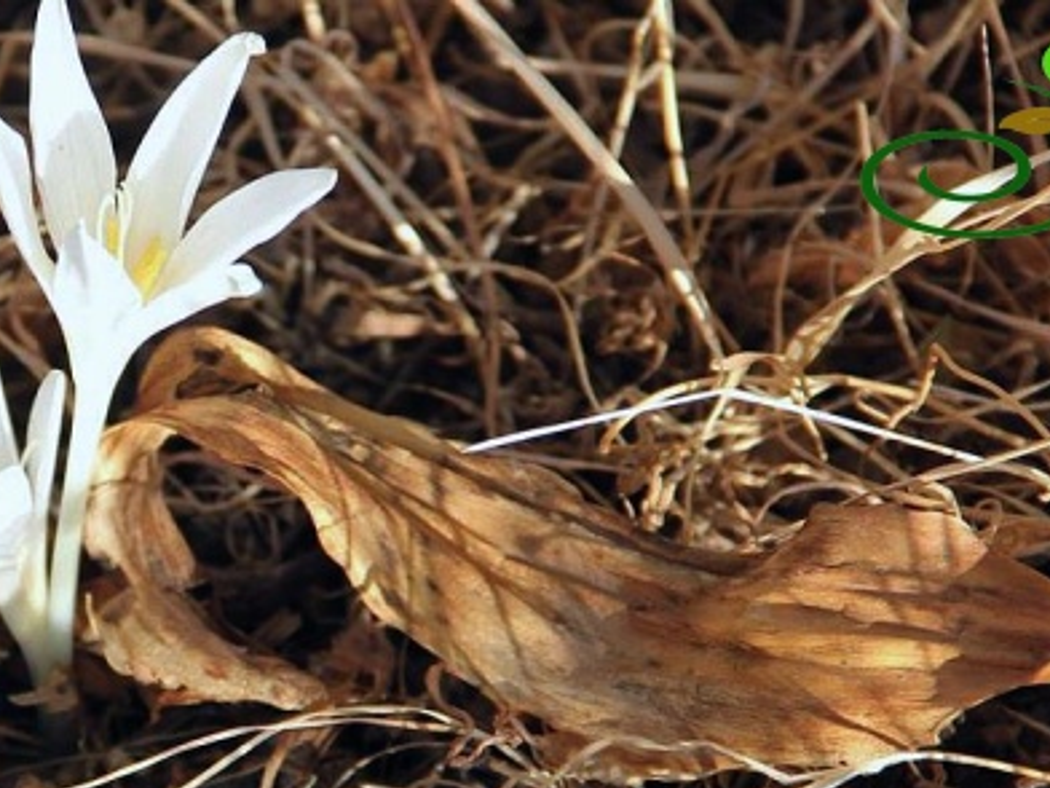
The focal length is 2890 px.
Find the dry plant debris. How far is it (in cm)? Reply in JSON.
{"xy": [593, 588], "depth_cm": 40.8}
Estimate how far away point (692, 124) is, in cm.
47.7
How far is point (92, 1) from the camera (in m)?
0.482
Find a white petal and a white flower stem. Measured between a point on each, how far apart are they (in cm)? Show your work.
White petal: pixel (183, 146), depth ≈ 38.6 cm
White flower stem: pixel (76, 507), depth ≈ 40.0 cm
Gap in the image plane ≈ 5.1 cm
Depth gap = 40.0 − 38.6 = 1.4 cm
Total distance = √(gap in the image plane² + depth gap²) = √(5.1² + 1.4²) = 5.3 cm
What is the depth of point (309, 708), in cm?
41.0
